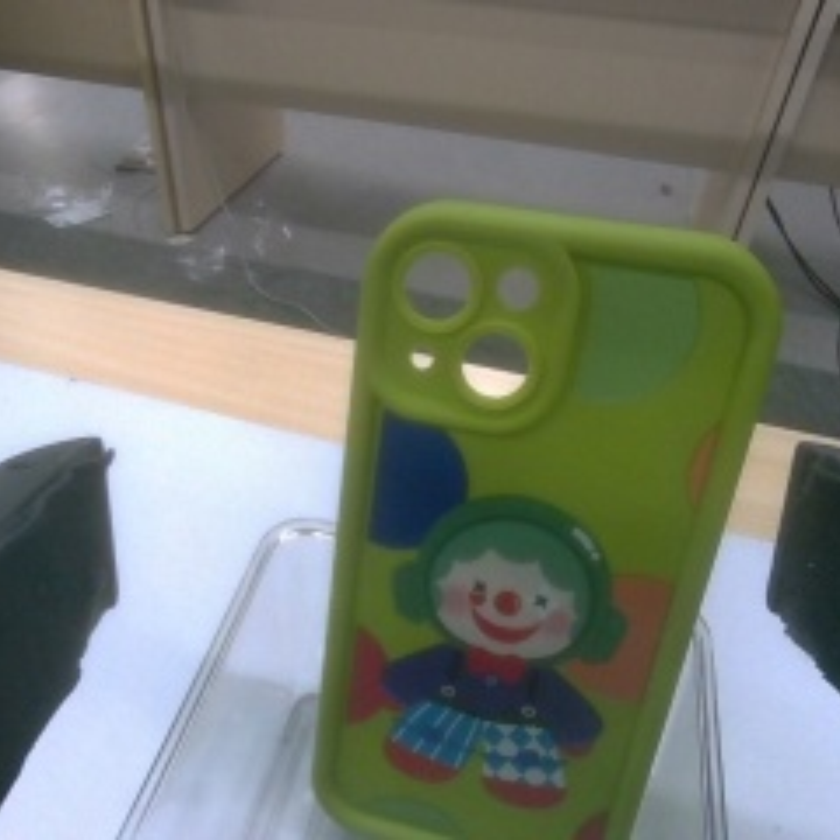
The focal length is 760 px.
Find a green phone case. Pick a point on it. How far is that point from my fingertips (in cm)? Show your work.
Where the fingertips would meet: at (430, 480), depth ≈ 11.2 cm
Green phone case: at (540, 526), depth ≈ 15.6 cm
Forward = object depth − fingertip depth = 15.6 − 11.2 = 4.4 cm
Right of the fingertips ≈ 2.6 cm
Down from the fingertips ≈ 1.3 cm
Straight-line distance = √(forward² + right² + down²) = √(4.4² + 2.6² + 1.3²) = 5.3 cm
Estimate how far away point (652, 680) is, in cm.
16.1
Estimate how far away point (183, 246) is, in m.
1.77
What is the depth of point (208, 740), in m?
0.22
